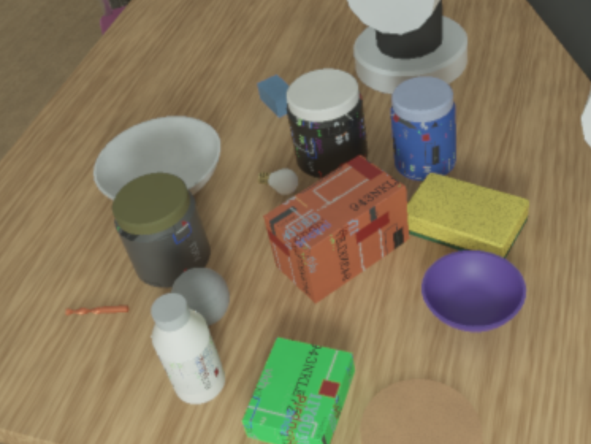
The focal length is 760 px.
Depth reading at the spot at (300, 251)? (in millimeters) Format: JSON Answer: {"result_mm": 695}
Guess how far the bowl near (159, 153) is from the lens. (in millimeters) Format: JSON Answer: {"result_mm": 928}
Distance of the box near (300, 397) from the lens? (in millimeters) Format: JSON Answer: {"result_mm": 637}
